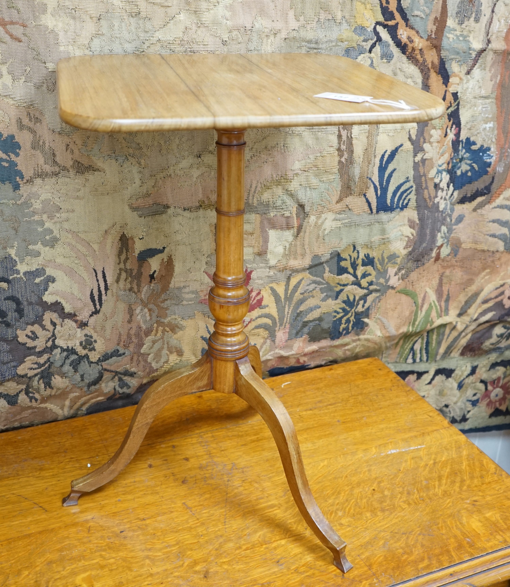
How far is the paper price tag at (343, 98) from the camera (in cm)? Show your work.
Opposite edges: (317, 94), (369, 100)
True size ~ 5.7 cm
Apparent size = sqrt((369 - 317)**2 + (100 - 94)**2) = 52 px
Focal length ~ 570 px
Depth = focal length * true size / apparent size = 570 * 5.7 / 52 = 62.5 cm
